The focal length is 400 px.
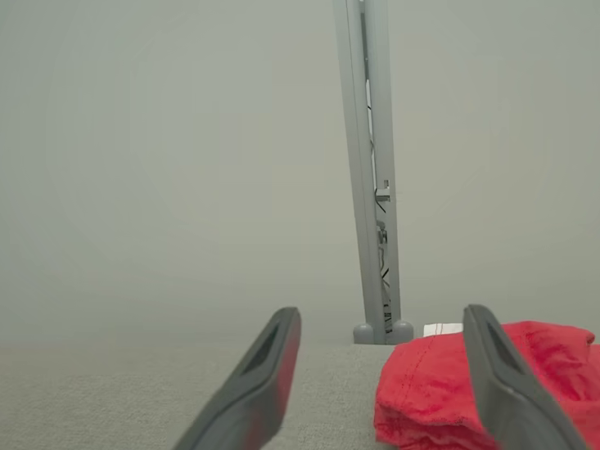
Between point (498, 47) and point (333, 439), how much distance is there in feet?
1.851

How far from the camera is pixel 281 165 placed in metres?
0.707

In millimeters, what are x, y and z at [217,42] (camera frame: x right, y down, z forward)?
(-121, -276, 690)

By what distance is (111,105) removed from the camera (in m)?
0.769

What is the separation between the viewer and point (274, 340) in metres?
0.097

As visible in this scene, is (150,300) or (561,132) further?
(150,300)

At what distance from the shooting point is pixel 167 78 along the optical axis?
0.729 meters

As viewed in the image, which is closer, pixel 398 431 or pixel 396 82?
pixel 398 431

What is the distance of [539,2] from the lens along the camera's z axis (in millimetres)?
539

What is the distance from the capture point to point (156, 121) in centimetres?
75.4

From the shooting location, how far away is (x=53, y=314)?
0.931 meters

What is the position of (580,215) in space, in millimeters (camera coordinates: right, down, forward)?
(439, -20, 576)

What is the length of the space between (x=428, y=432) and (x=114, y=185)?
73.2cm

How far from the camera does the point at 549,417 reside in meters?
0.059

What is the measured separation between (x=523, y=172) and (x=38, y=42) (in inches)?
32.00

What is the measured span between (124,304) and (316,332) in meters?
0.396

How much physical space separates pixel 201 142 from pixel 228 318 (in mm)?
326

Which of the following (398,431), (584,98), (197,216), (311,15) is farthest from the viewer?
(197,216)

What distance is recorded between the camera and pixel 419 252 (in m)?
0.677

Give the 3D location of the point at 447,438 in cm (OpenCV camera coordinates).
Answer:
(9.0, 13.3, 22.6)

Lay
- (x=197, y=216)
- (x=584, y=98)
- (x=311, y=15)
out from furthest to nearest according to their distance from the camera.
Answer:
(x=197, y=216)
(x=311, y=15)
(x=584, y=98)

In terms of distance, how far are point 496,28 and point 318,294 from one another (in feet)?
1.655
